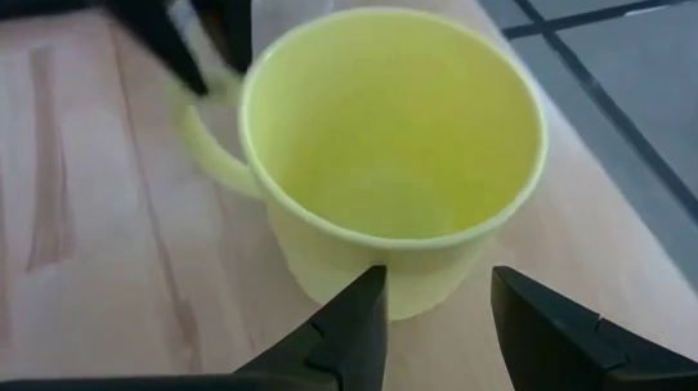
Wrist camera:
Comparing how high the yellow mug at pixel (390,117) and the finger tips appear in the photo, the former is higher.
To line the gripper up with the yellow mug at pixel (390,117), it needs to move 0.7 inches to the left.
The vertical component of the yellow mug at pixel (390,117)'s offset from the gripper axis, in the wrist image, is 1.3 inches up.
